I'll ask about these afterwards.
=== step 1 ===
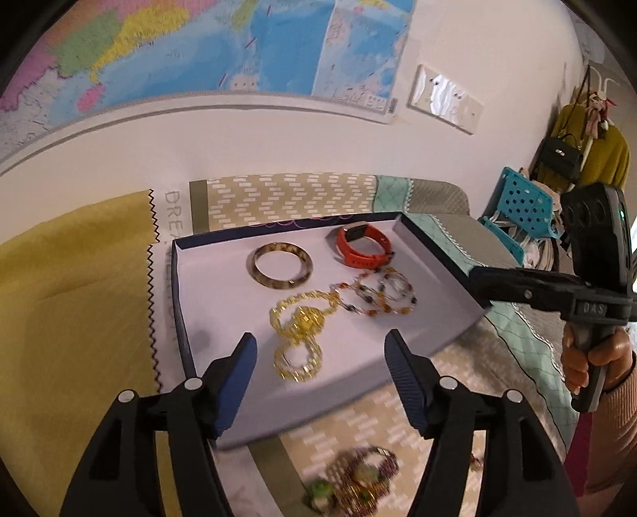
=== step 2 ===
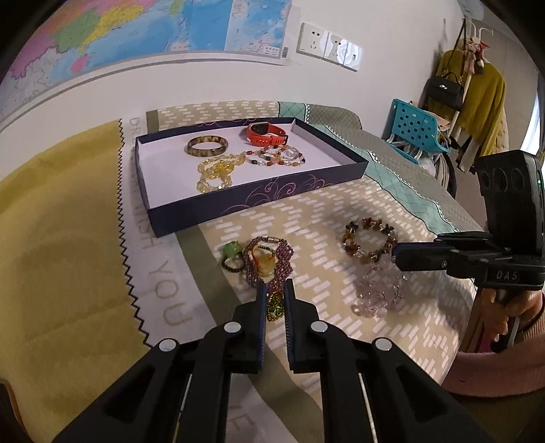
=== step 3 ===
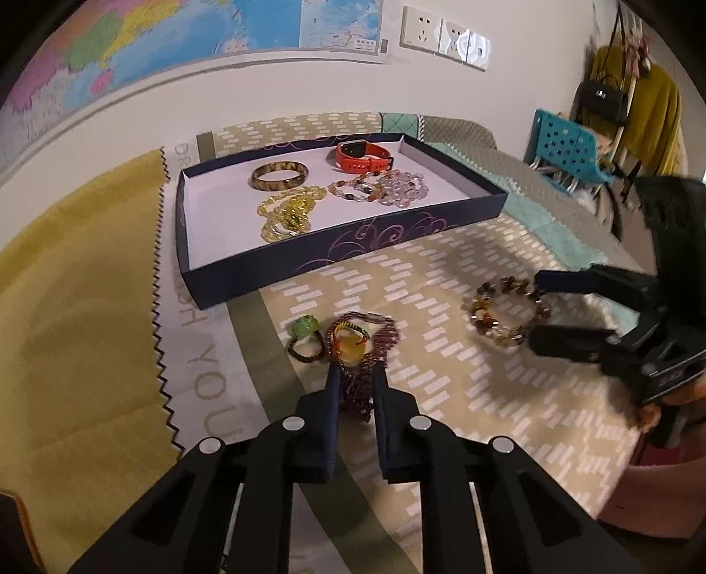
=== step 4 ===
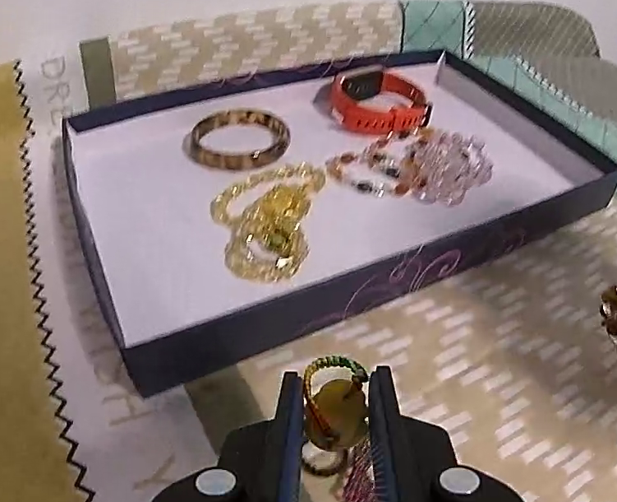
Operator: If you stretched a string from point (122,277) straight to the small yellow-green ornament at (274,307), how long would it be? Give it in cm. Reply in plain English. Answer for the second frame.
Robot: It's about 12 cm.
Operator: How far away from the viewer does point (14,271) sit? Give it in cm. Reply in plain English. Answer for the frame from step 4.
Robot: 22 cm from the camera.
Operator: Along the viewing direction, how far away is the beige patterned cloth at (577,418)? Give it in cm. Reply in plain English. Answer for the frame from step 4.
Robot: Looks like 18 cm.
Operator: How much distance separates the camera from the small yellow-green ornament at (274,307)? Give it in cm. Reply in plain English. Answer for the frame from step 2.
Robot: About 14 cm from the camera.
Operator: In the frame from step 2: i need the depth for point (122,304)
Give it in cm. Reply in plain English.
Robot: Looks like 12 cm.
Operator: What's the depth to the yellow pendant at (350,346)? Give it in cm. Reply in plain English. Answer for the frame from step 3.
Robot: That's 14 cm.
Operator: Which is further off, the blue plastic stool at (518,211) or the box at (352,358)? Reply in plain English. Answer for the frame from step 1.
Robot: The blue plastic stool, it's more distant.
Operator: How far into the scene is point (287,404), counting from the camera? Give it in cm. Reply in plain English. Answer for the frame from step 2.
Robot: 9 cm.
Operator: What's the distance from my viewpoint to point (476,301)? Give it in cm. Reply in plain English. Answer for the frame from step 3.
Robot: It's 17 cm away.
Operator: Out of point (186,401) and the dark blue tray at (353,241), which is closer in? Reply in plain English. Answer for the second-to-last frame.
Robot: It's point (186,401).
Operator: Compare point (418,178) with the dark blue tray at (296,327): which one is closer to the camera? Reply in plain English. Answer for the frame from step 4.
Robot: The dark blue tray at (296,327) is nearer the lens.
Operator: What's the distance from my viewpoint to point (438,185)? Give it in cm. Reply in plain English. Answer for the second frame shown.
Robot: It's 38 cm away.
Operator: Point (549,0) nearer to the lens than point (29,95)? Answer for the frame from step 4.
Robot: no
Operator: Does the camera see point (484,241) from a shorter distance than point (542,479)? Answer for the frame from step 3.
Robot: no
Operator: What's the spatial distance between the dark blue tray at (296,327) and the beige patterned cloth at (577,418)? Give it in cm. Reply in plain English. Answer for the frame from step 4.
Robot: About 12 cm apart.
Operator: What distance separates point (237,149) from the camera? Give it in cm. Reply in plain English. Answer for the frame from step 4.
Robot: About 31 cm from the camera.
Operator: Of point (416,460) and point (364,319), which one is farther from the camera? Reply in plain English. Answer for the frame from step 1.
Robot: That would be point (364,319).
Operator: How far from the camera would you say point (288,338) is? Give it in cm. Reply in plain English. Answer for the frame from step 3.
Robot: Depth: 15 cm.
